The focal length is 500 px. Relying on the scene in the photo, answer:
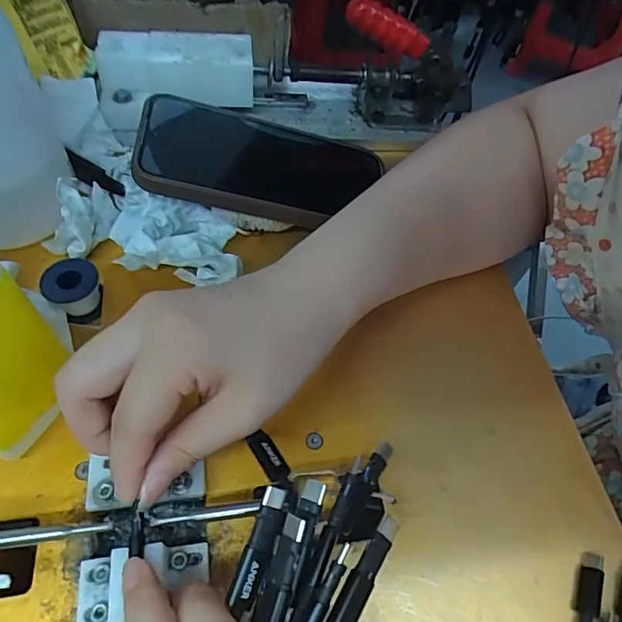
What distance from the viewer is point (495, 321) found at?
0.30m

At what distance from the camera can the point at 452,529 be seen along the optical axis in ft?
0.78

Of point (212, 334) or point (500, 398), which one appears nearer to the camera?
point (212, 334)

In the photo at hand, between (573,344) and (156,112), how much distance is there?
0.40m

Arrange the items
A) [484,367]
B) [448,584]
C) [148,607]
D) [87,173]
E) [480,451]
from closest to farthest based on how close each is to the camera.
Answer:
[148,607]
[448,584]
[480,451]
[484,367]
[87,173]

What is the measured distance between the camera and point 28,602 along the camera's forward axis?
0.683 ft

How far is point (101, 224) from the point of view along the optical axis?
311mm

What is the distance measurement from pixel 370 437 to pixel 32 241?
0.23 metres

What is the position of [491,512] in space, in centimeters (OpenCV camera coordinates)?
(8.7, 9.7, 24.3)

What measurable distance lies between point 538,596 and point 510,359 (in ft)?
0.39

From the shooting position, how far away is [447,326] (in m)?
0.29

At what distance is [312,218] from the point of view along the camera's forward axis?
309mm

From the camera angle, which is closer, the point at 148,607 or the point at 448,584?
the point at 148,607

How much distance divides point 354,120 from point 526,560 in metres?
0.31

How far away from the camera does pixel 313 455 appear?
0.822ft

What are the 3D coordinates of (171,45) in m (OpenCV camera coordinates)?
(-0.095, -0.181, 0.342)

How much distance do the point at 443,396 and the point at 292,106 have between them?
244 mm

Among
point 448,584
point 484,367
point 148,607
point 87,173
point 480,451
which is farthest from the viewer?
point 87,173

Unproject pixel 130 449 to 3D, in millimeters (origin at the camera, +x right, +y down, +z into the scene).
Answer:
(-67, 51, 185)

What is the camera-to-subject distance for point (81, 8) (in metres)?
0.37

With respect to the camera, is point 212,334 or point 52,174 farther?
point 52,174

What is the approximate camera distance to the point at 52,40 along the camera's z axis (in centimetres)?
35.5

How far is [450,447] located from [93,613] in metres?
0.17
